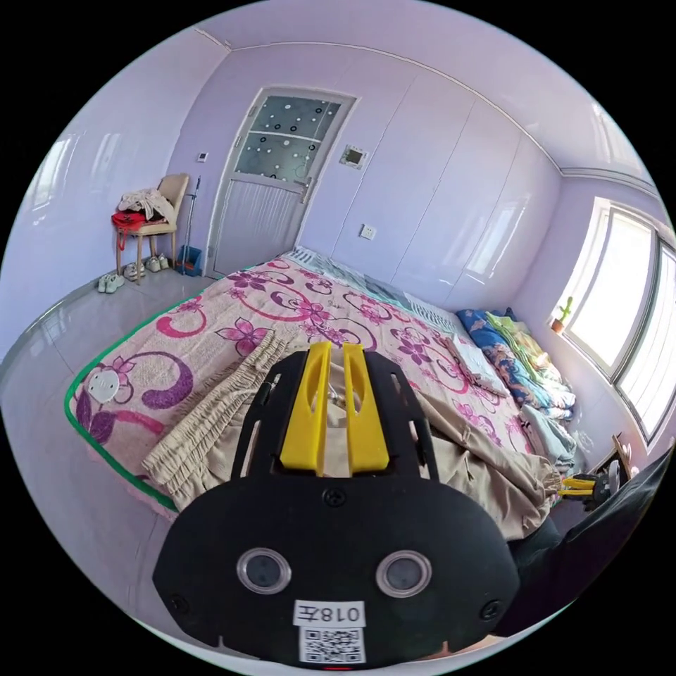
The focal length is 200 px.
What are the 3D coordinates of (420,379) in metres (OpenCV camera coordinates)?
(0.295, 0.132, 0.689)

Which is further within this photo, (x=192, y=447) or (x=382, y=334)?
(x=382, y=334)

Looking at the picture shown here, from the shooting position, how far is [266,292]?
737 mm

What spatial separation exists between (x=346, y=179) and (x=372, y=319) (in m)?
1.444

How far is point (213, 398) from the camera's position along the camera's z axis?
0.942 feet

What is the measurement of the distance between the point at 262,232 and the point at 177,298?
108.5 cm

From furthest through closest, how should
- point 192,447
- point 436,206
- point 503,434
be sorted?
point 436,206 > point 503,434 > point 192,447

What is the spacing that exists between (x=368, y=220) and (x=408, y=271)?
0.635 meters

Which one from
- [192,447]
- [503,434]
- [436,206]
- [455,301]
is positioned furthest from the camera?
[455,301]

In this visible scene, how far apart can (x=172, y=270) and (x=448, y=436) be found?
9.661ft

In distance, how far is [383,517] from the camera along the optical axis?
4.1 cm

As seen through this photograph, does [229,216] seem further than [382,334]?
Yes

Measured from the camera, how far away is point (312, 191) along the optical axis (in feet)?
4.912

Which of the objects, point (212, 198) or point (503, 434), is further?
point (212, 198)

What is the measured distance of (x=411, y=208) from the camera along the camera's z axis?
4.955 ft

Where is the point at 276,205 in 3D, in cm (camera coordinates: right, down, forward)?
(-61.9, -134.4, 158.6)

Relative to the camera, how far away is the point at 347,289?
121.3 centimetres

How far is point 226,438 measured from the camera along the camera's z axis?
0.862 feet

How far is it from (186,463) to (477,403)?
0.972m

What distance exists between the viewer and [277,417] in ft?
0.245

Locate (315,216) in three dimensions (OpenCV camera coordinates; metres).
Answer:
(-0.235, -1.194, 1.625)

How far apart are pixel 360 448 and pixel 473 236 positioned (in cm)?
229.7

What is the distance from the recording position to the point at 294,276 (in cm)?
102.4
